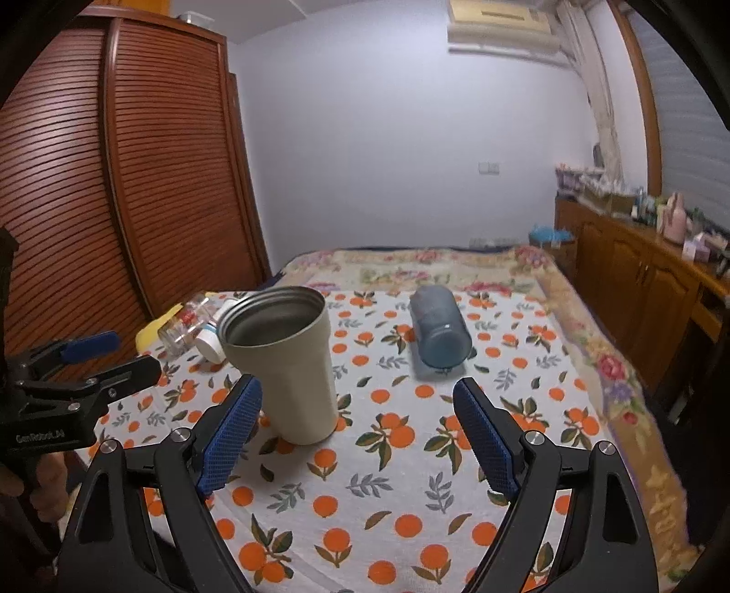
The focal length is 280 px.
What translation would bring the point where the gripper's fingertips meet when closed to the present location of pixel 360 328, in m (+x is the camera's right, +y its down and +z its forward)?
(0.003, 0.002, 0.287)

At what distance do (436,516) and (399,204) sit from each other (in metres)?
2.18

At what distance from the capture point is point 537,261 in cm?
113.5

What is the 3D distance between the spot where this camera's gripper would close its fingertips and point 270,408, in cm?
12.1

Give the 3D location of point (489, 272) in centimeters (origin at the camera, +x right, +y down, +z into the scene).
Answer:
(59.6, -13.6, 116.7)

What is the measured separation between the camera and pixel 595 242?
1244mm

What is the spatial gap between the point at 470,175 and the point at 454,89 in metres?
0.71

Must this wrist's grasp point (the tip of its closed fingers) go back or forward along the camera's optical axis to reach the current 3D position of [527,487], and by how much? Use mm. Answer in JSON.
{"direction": "back", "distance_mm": 79}

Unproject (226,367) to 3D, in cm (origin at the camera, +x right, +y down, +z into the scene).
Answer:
(-18.6, 9.2, 35.9)

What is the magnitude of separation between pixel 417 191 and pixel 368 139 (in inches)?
21.85

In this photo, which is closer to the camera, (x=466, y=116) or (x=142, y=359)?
(x=142, y=359)

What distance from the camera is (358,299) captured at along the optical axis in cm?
49.0

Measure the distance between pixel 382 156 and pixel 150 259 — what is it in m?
1.78

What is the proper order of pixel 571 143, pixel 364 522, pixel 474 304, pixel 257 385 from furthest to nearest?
pixel 571 143
pixel 474 304
pixel 364 522
pixel 257 385

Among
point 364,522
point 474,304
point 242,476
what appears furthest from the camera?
point 474,304

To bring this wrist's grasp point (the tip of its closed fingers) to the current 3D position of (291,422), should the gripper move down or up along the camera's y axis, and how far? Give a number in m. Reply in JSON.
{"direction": "down", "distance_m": 0.066}

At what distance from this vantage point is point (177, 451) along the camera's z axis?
0.06 meters

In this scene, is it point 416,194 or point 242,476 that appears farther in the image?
point 416,194

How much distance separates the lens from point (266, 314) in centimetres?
24.4

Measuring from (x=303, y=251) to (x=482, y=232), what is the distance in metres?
1.57

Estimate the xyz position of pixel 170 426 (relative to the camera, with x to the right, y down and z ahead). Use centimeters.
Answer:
(-22.6, 15.1, 26.0)

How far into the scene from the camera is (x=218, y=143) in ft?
3.47

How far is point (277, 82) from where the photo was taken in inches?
68.39

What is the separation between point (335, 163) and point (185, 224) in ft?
4.78

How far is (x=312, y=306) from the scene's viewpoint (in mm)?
234

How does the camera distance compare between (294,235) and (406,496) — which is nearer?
(406,496)

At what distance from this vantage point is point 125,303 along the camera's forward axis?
0.69 meters
